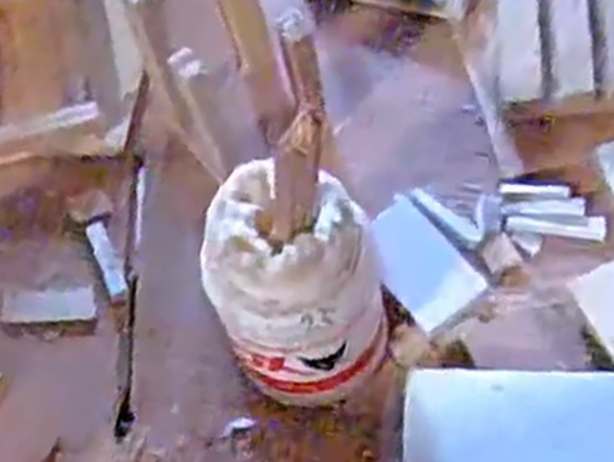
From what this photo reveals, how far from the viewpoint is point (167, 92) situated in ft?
2.143

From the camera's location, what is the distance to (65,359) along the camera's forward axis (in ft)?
1.951

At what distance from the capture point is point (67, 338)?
59.9cm

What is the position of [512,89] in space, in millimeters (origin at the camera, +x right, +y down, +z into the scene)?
(119, -82, 619)

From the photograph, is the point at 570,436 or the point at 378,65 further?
the point at 378,65

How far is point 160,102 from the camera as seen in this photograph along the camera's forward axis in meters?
0.652

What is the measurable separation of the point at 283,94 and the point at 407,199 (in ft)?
0.339

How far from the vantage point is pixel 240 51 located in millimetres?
651

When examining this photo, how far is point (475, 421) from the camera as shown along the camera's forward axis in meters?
0.508

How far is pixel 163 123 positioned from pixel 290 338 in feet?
0.709

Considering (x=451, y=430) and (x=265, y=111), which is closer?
(x=451, y=430)

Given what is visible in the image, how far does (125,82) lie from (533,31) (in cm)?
24.6

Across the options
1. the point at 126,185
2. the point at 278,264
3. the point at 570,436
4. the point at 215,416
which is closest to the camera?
the point at 278,264

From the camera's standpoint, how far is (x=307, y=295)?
1.507 ft

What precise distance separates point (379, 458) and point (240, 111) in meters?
0.221

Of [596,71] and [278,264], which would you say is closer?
[278,264]

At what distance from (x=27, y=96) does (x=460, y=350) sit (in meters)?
0.307

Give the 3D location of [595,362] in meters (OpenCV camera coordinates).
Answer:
(0.149, 0.068, 0.546)

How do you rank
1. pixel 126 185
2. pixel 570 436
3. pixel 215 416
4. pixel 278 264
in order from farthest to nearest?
pixel 126 185 → pixel 215 416 → pixel 570 436 → pixel 278 264

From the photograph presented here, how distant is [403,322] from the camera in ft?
1.816

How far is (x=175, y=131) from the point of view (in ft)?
2.109

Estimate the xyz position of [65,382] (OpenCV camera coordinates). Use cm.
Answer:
(-12.8, 8.1, 58.7)

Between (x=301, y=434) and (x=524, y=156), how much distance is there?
0.203 metres
